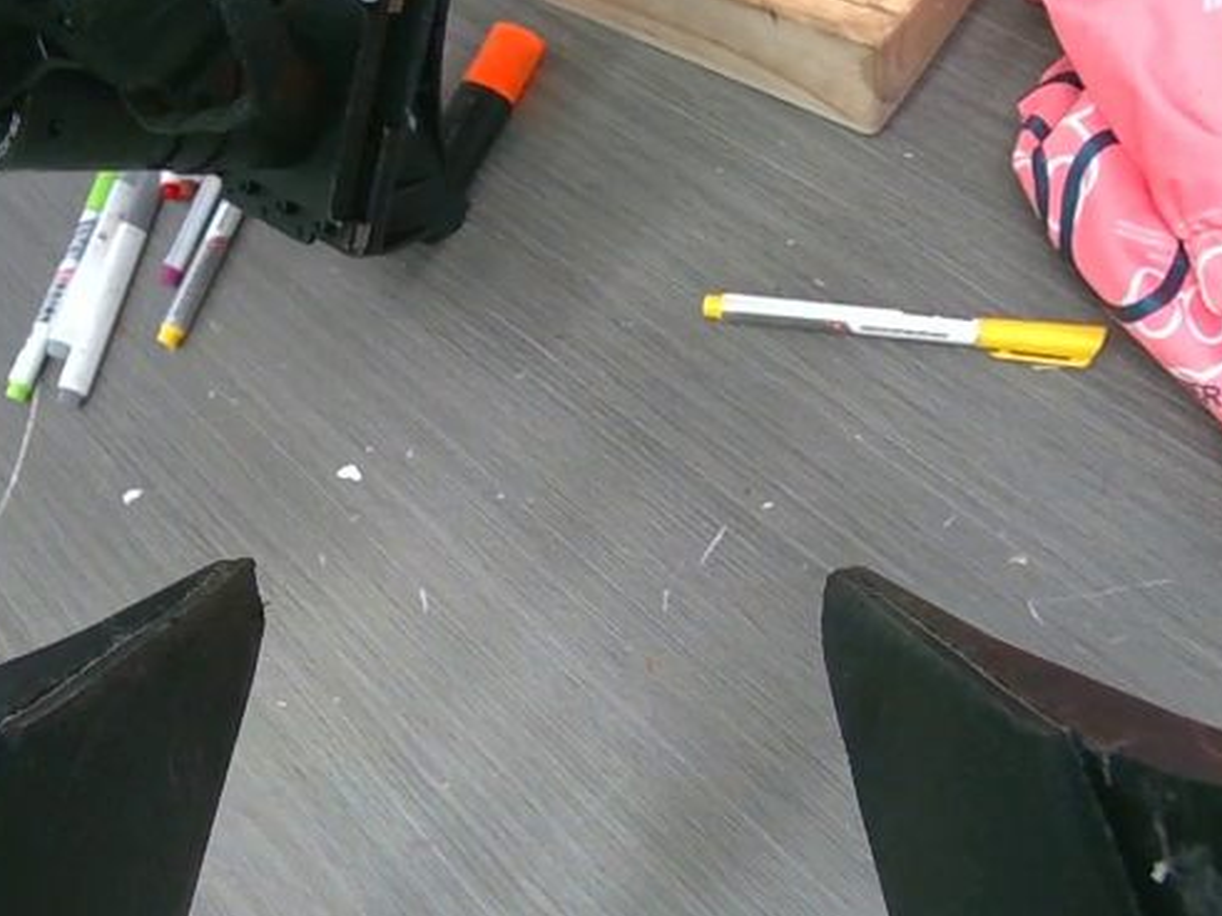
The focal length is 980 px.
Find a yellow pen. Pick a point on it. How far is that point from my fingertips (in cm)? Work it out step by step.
Where the fingertips would meet: pixel (537, 586), depth ~ 14.9 cm
Yellow pen: pixel (1049, 344), depth ~ 34.0 cm
Forward = object depth - fingertip depth = 34.0 - 14.9 = 19.1 cm
Right of the fingertips ~ 17.6 cm
Down from the fingertips ~ -6.1 cm
Total distance = sqrt(forward**2 + right**2 + down**2) = sqrt(19.1**2 + 17.6**2 + (-6.1)**2) = 26.7 cm
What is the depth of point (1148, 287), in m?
0.31
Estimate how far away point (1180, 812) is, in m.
0.07
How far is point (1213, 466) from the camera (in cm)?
32.4
